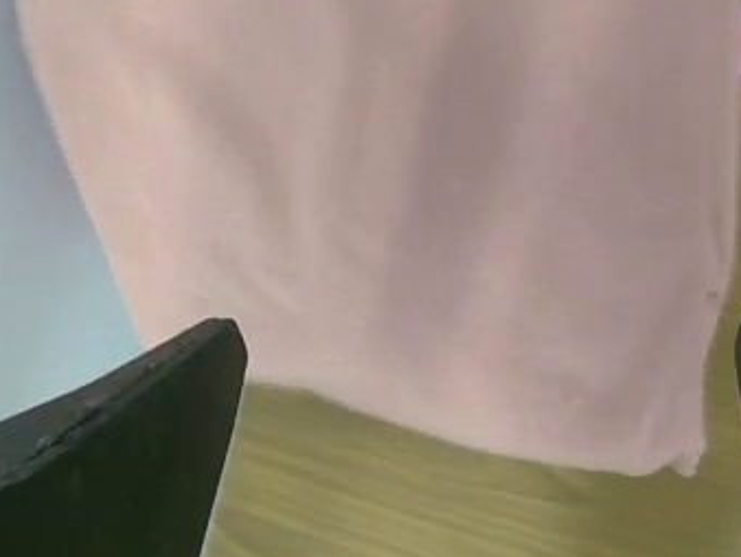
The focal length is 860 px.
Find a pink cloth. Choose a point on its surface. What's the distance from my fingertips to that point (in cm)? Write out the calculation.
Where the fingertips would meet: pixel (485, 337), depth: about 14.9 cm
Pink cloth: pixel (380, 29), depth: about 26.7 cm
Ahead = object depth - fingertip depth = 26.7 - 14.9 = 11.8 cm
Right of the fingertips: about -3.4 cm
Down from the fingertips: about -8.2 cm
Total distance = sqrt(ahead^2 + right^2 + down^2) = sqrt(11.8^2 + (-3.4)^2 + (-8.2)^2) = 14.8 cm
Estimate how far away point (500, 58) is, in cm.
26.0
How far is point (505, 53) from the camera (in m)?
0.259
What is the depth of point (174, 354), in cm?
12.2
